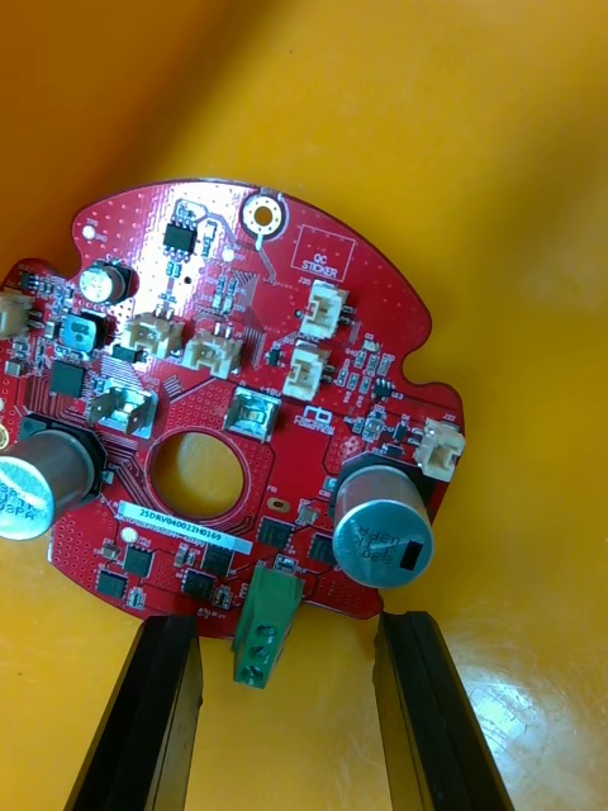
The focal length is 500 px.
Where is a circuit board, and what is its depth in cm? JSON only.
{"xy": [285, 336], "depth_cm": 8.8}
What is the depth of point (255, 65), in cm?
9.5
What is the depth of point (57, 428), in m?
0.096
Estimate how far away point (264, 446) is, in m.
0.094
